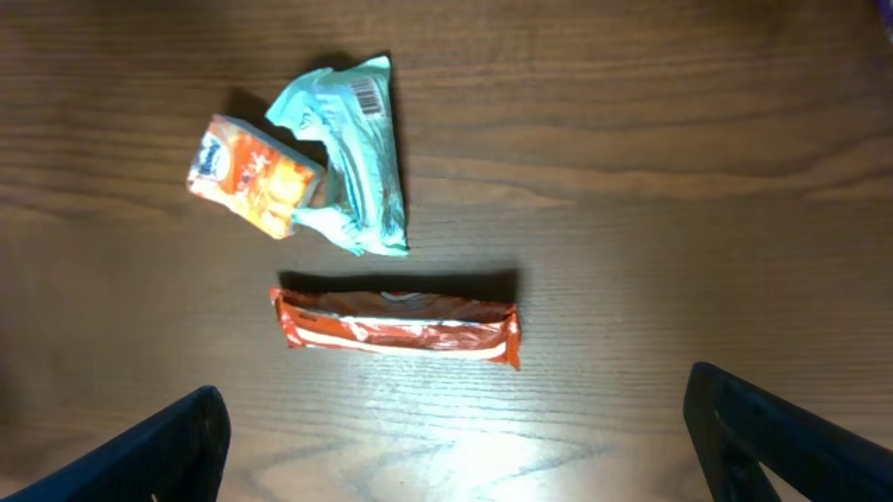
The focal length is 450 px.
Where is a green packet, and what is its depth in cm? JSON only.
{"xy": [332, 105], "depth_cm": 25.7}
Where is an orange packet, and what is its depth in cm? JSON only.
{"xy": [253, 175], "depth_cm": 27.9}
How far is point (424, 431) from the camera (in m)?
0.344
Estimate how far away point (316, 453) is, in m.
0.359
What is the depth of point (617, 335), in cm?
31.3
